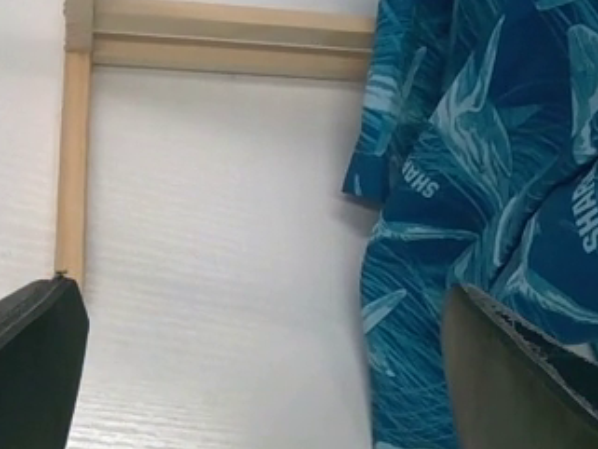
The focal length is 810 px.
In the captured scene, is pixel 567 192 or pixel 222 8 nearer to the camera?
pixel 567 192

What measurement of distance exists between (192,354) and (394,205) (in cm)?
11.1

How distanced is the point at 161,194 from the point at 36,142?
64 millimetres

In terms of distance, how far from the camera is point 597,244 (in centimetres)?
19.6

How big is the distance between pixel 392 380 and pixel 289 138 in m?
0.136

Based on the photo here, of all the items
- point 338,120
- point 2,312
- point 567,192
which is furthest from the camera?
point 338,120

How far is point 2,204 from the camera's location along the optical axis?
365 mm

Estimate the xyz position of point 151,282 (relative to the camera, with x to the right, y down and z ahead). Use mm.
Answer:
(-67, 26, 369)

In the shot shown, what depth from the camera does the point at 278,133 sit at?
418 millimetres

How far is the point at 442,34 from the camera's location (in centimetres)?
38.9

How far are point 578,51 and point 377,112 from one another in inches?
5.09

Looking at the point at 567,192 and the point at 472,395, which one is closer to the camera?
the point at 472,395

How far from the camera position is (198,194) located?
1.288 feet

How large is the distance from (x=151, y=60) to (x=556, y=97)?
0.695ft

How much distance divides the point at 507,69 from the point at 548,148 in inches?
1.31

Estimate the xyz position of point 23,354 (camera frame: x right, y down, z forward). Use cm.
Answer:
(-4.0, 1.9, 11.7)

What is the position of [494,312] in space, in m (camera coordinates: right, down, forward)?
(0.029, 0.013, 0.121)

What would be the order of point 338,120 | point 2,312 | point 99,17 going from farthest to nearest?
point 338,120, point 99,17, point 2,312

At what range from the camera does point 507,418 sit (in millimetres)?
103

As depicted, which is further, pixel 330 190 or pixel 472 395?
pixel 330 190

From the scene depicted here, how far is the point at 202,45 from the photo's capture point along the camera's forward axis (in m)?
0.409

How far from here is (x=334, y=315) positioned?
1.267 ft

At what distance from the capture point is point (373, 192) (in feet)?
1.259
